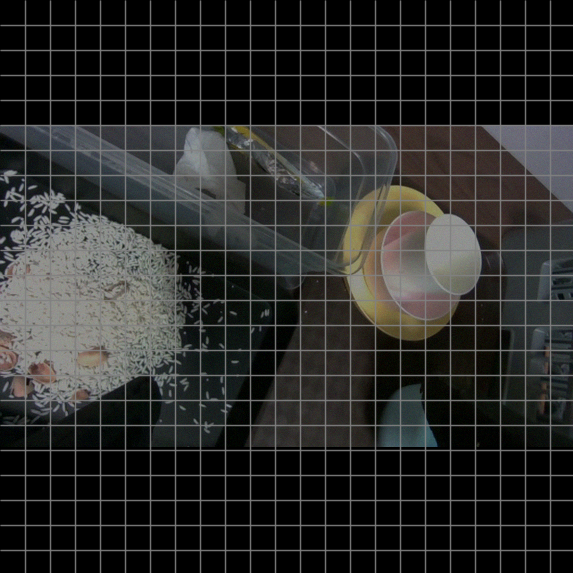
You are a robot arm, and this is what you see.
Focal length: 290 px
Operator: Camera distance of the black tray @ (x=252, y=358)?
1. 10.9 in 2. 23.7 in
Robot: 1
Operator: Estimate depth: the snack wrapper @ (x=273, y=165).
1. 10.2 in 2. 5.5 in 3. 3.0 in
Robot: 1
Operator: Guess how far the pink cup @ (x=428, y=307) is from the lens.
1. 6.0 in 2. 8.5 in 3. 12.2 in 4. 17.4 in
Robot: 3
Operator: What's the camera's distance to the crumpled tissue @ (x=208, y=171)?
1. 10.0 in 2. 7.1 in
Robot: 1
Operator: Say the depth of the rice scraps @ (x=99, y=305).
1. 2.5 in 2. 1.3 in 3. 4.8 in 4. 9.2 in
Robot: 4
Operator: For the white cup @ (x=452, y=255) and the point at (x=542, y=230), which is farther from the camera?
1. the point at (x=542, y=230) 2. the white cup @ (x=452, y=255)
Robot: 1
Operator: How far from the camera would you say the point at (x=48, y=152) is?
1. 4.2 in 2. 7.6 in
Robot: 2
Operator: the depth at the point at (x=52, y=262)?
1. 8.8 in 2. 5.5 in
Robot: 1
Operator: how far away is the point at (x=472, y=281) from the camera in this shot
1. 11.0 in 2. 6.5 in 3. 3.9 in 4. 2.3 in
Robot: 1
